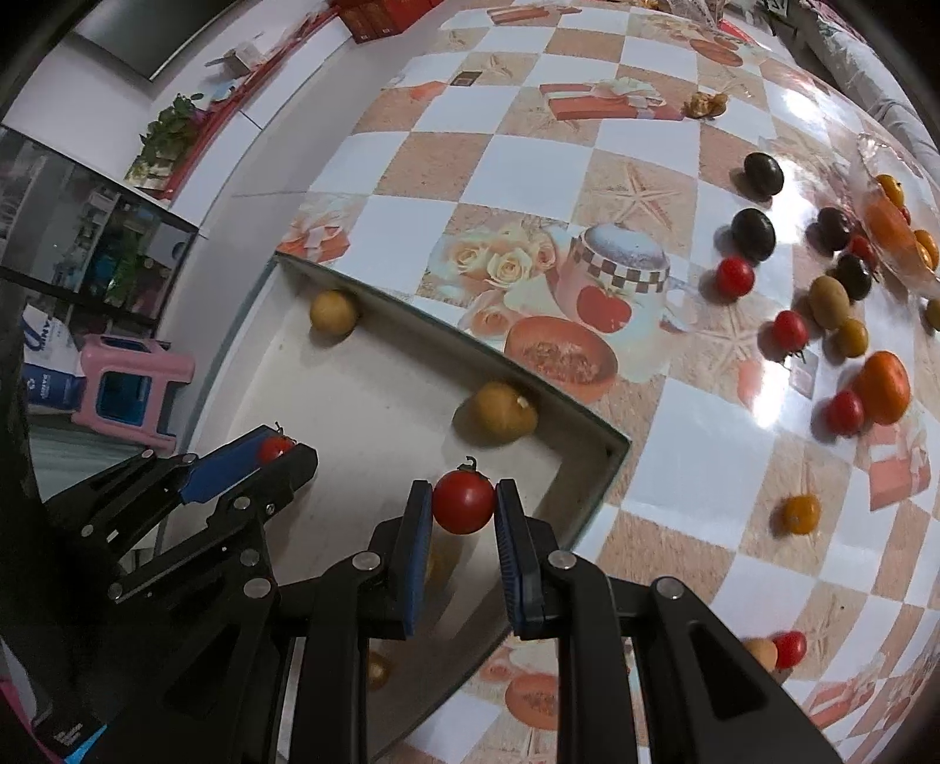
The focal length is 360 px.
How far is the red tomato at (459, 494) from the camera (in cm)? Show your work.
True size ≈ 2.1 cm
Opposite edges: (444, 475), (484, 525)
Size in the image = √((484 − 444)² + (525 − 475)²) = 64 px
Depth = focal length × true size / size in the image = 360 × 2.1 / 64 = 11.8 cm
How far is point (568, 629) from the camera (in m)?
0.056
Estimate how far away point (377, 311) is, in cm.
18.3
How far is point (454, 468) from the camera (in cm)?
16.4
